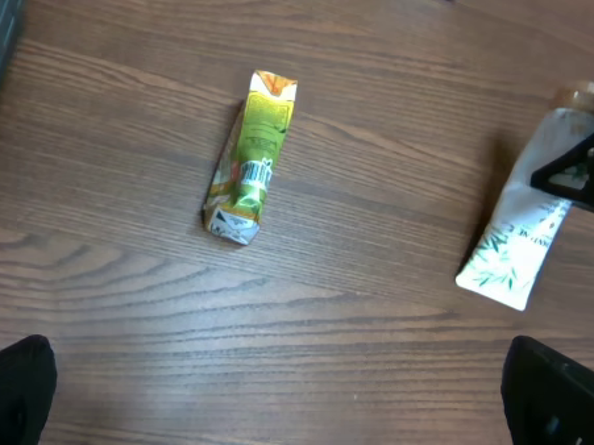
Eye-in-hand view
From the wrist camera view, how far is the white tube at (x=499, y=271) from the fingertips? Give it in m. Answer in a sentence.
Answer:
The white tube at (x=499, y=271) lies roughly 0.368 m from the fingertips.
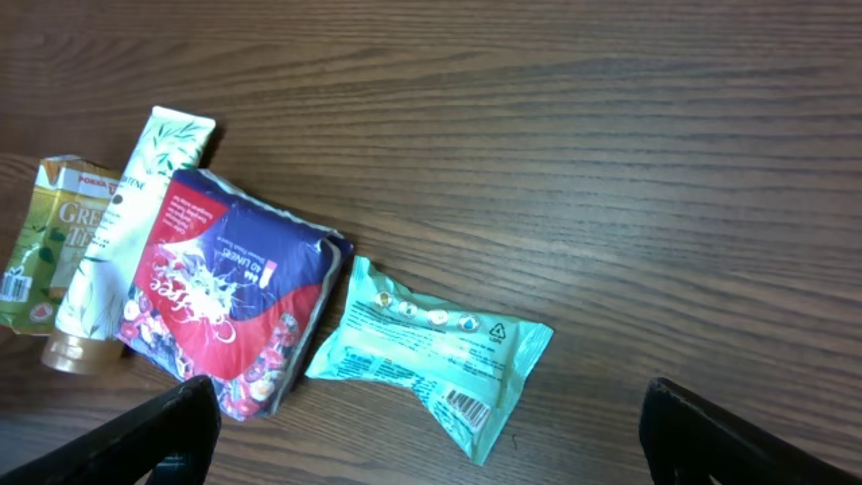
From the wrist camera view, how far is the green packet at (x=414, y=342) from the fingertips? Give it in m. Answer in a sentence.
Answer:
The green packet at (x=414, y=342) lies roughly 0.162 m from the fingertips.
